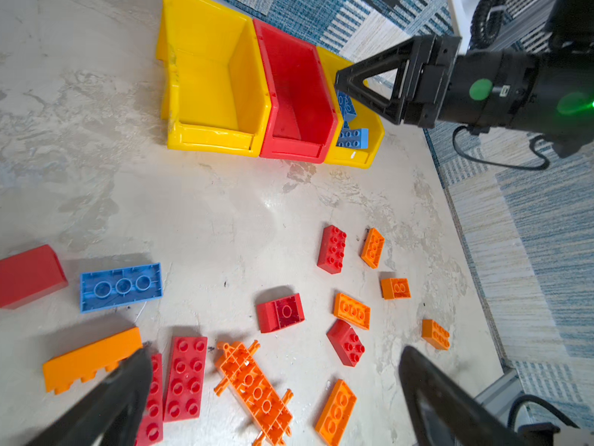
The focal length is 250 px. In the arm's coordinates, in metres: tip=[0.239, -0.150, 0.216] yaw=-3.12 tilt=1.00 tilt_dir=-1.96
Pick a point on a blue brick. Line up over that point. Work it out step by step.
Blue brick: at (121, 286)
Going straight down, the gripper lands at: (175, 343)
Gap right in the image ≈ -0.054 m
Gap up in the image ≈ 0.045 m
Image right, in the arm's axes = (cos(yaw), sin(yaw)) = (cos(-3.12), sin(-3.12)) = (-1.000, -0.022)
Image up, in the arm's axes = (-sin(yaw), cos(yaw)) = (0.022, -1.000)
Move = gap right × image right + gap up × image up = -0.054 × (-1.000, -0.022) + 0.045 × (0.022, -1.000) = (0.055, -0.044) m
Target = tip + move = (0.239, -0.150) + (0.055, -0.044) = (0.294, -0.194) m
Length of the move = √(0.055² + (-0.044)²) = 0.070 m
Lined up before moving (within 0.02 m)? 0.070 ≥ 0.02, so no
